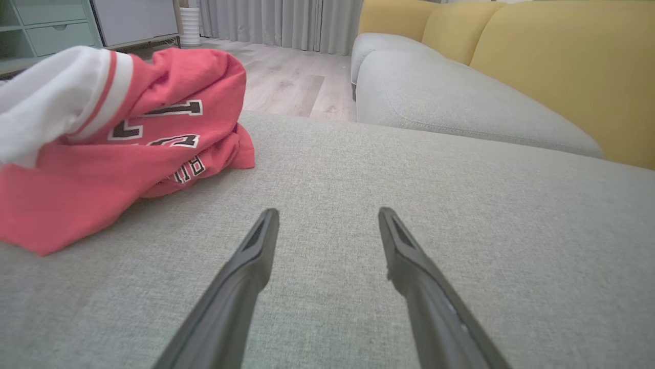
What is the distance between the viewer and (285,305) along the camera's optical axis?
5.84 inches

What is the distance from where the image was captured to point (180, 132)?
7.78 inches

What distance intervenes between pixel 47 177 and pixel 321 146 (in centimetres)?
23.3

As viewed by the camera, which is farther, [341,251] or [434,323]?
[341,251]

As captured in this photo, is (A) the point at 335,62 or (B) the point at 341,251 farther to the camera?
(A) the point at 335,62

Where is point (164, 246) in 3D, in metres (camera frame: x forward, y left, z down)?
(0.170, 0.113, 0.035)

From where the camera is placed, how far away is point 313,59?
277.8 centimetres

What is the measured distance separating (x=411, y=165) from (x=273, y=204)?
0.529 feet

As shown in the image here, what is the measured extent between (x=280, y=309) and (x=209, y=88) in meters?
0.19

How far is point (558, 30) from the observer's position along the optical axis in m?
0.82

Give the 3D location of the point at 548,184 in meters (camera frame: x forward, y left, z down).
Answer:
(0.278, -0.250, -0.014)

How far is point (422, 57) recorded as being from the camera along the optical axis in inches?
45.65

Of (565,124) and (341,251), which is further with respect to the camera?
(565,124)

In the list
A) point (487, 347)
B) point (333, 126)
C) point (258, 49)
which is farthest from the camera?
point (258, 49)

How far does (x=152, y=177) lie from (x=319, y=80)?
213.1 centimetres

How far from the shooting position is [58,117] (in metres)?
0.13

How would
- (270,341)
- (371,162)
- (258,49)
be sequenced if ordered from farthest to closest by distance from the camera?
(258,49) > (371,162) > (270,341)

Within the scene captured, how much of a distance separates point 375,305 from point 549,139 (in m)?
0.67

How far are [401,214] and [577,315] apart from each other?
13.2 cm

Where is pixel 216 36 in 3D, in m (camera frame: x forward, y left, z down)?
(3.235, 1.482, -2.120)

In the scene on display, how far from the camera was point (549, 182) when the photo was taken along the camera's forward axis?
0.28 metres

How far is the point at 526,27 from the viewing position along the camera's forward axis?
3.233ft

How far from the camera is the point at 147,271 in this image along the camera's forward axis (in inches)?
6.14
